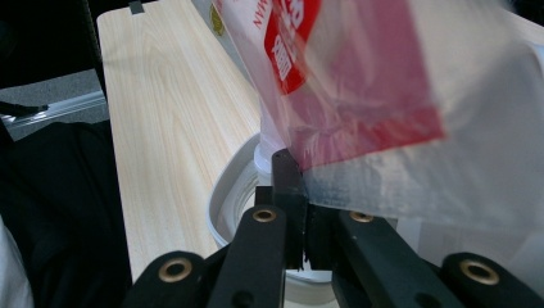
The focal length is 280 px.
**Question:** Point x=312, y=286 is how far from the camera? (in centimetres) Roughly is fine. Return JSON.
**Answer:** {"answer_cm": 9}

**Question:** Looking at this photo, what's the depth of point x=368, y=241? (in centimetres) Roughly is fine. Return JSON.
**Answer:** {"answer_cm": 6}

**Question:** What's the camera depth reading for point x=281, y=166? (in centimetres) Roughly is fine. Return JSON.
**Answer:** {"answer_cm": 10}

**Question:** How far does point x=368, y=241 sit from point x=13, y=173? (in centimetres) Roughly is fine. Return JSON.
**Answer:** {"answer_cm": 42}

